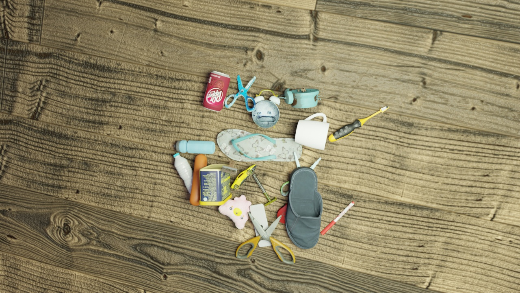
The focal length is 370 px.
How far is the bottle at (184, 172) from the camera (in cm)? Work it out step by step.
Edges: (173, 155), (191, 188)
Physical size parallel to the image plane ~ 12.0 cm
Size in pixels = sqrt((191 - 173)**2 + (188 - 155)**2) = 38 px
Depth = focal length * physical size / size in pixels = 370 * 12.0 / 38 = 116.8 cm
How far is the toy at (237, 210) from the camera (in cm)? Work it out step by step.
Edges: (219, 205), (243, 227)
Physical size parallel to the image plane ~ 10.2 cm
Size in pixels = sqrt((243 - 219)**2 + (227 - 205)**2) = 33 px
Depth = focal length * physical size / size in pixels = 370 * 10.2 / 33 = 114.4 cm
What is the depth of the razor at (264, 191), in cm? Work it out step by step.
Edges: (254, 173), (267, 205)
Physical size parallel to the image plane ~ 10.8 cm
Size in pixels = sqrt((267 - 254)**2 + (205 - 173)**2) = 35 px
Depth = focal length * physical size / size in pixels = 370 * 10.8 / 35 = 114.2 cm
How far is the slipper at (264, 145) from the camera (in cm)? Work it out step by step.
Edges: (216, 141), (301, 155)
Physical size parallel to the image plane ~ 26.3 cm
Size in pixels = sqrt((301 - 216)**2 + (155 - 141)**2) = 86 px
Depth = focal length * physical size / size in pixels = 370 * 26.3 / 86 = 113.2 cm
